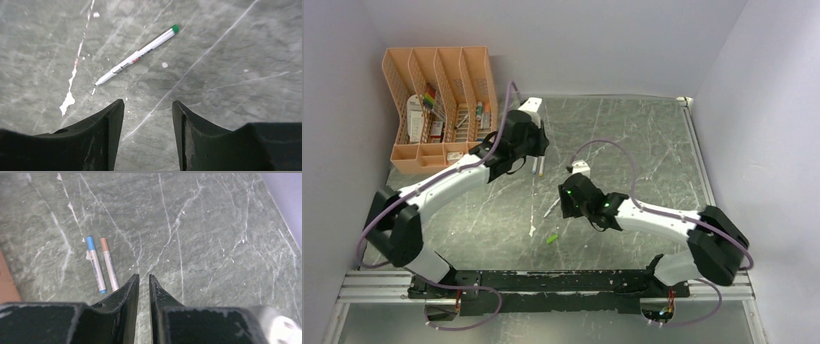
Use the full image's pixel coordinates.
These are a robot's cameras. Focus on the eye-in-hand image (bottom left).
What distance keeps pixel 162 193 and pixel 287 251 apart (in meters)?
0.427

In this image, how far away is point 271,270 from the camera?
1.448 feet

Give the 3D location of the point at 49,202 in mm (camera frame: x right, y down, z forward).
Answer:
(-219, -122, 328)

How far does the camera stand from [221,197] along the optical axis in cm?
45.2

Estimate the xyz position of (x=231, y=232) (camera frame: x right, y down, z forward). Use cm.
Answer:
(23.0, -7.5, 43.3)

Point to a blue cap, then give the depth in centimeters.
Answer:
[90, 243], 32.3 centimeters

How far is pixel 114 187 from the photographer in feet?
1.226

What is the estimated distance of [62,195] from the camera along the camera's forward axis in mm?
338

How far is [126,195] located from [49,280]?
0.253 meters

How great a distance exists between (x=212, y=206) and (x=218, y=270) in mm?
182

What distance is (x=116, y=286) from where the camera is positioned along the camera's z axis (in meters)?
0.320

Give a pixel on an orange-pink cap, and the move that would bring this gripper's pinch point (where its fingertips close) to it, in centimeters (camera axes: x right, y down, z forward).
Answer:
(104, 243), offset (-9.5, -5.1, 18.4)

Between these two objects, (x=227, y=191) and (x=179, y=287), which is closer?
(x=179, y=287)

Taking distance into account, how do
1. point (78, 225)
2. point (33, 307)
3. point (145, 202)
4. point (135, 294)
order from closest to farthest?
point (33, 307), point (135, 294), point (78, 225), point (145, 202)

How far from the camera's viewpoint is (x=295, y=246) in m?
0.487

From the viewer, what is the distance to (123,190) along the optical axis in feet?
1.239

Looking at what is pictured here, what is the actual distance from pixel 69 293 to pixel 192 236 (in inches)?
12.30

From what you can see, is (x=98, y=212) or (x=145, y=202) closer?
(x=98, y=212)

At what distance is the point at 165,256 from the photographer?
0.369 metres
